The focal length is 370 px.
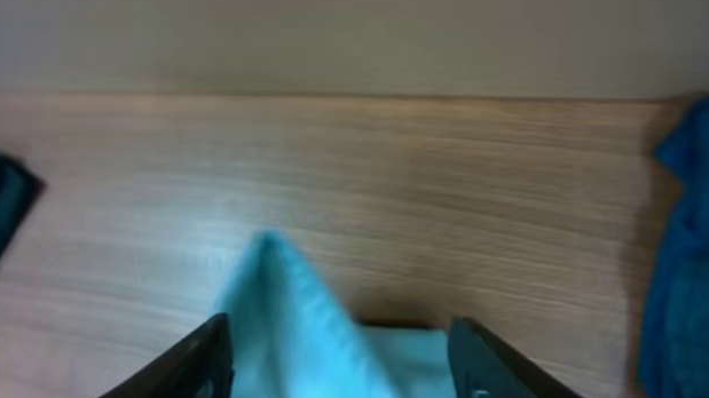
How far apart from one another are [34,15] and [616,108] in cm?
49.9

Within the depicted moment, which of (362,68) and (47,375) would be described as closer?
(362,68)

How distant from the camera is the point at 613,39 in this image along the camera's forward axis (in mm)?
239

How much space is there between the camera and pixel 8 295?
1.325 feet

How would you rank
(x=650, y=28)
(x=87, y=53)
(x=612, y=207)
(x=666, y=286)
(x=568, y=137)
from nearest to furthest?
1. (x=650, y=28)
2. (x=666, y=286)
3. (x=612, y=207)
4. (x=568, y=137)
5. (x=87, y=53)

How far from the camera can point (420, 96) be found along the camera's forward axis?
35.0 cm

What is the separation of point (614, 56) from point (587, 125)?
6.7 cm

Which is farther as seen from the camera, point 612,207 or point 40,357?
point 40,357

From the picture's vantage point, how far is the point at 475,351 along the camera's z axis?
7.9 cm

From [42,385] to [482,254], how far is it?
44.1cm

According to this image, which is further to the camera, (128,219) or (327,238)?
(128,219)

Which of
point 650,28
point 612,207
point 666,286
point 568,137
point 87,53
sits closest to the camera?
point 650,28

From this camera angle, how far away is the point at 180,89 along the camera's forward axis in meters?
0.411

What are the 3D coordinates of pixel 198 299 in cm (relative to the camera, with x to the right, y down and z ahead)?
(-14.8, 9.5, 34.9)

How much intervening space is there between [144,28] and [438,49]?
0.793 ft

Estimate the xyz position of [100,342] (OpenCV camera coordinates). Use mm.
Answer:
(-251, 142, 361)

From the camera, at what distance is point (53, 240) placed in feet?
1.348

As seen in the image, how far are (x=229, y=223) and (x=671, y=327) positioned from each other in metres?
0.354

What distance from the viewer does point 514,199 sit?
0.307 meters

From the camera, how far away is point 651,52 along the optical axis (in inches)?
9.63

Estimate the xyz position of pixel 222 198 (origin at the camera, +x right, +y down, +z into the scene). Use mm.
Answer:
(-133, -1, 373)

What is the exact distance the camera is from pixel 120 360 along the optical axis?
0.350 meters

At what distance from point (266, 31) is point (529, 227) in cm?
26.0
